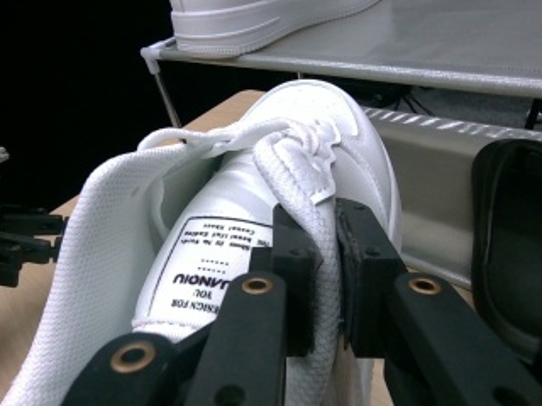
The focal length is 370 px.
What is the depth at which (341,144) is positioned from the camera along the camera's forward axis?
14.5 centimetres

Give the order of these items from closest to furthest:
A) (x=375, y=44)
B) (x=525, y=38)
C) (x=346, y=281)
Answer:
(x=346, y=281), (x=525, y=38), (x=375, y=44)

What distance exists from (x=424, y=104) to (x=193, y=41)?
173.8 cm

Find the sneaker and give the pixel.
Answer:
(266, 210)

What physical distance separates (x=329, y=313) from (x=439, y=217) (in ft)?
1.11

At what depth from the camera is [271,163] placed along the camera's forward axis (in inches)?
3.74

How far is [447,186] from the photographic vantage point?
413mm

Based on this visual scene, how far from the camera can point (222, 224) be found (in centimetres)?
10.4

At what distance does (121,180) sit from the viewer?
0.10 metres

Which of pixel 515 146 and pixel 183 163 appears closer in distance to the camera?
pixel 183 163

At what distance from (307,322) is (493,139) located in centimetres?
48.4

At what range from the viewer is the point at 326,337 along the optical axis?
0.08 m

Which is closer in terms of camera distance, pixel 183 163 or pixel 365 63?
pixel 183 163

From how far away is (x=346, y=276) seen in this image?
0.278 feet

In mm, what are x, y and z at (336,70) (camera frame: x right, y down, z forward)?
(47, -96, 265)

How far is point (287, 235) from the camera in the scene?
85 mm

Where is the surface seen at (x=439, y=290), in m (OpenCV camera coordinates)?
(0.031, 0.016, 0.067)

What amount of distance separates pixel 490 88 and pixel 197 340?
21.4 centimetres
